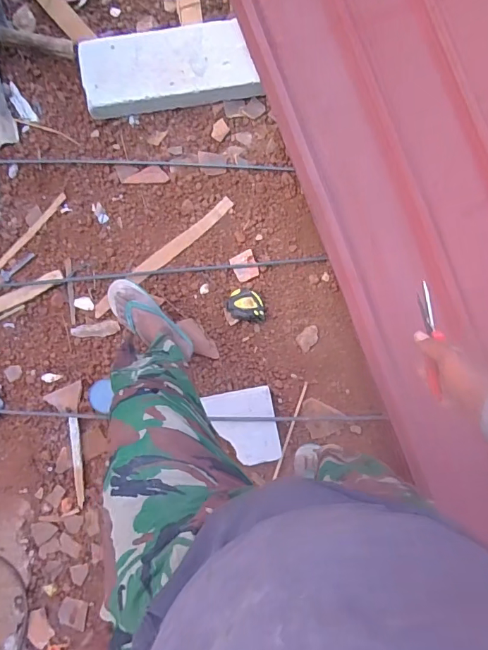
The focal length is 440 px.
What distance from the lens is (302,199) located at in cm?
131.3

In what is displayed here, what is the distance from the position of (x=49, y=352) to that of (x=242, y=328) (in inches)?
23.17

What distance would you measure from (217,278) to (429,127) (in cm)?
74.8

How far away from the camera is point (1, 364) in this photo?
4.351ft

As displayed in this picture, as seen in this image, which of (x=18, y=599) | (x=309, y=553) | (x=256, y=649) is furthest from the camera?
(x=18, y=599)

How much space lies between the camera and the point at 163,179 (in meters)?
1.33

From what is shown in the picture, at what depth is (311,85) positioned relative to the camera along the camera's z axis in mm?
1287

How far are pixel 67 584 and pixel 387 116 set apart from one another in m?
1.64

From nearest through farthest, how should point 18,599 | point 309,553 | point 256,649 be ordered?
point 256,649 < point 309,553 < point 18,599

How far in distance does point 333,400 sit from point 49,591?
98.5 cm

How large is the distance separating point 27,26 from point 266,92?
811 millimetres

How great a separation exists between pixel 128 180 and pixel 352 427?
3.275ft

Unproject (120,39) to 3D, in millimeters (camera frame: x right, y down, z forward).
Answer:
(-355, -824, 1271)

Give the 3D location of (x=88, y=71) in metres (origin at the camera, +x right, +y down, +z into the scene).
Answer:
(-0.456, -0.743, 1.291)

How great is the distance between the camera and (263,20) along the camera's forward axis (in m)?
1.27

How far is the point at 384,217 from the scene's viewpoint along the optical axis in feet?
4.15

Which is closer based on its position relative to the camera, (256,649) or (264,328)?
(256,649)

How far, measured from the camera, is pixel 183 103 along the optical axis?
130.7 centimetres

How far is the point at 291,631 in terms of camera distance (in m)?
0.23

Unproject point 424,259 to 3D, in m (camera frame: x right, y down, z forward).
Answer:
(0.501, -0.183, 1.223)

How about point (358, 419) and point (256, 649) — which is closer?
point (256, 649)

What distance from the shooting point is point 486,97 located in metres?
1.25
